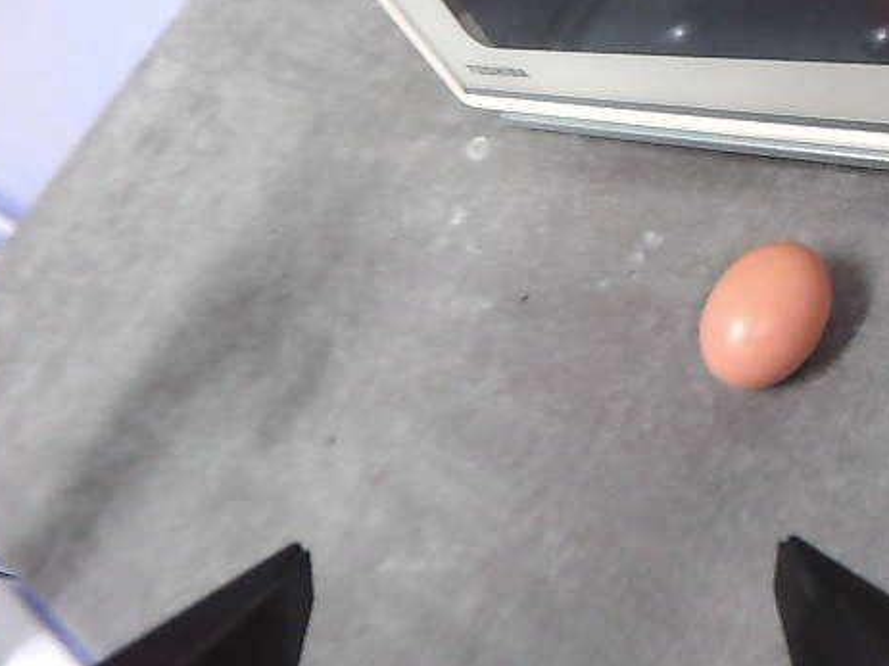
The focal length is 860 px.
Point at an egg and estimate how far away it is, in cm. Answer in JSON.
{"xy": [768, 306], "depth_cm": 31.1}
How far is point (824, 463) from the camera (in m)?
0.31
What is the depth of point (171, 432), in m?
0.50
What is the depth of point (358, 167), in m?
0.54
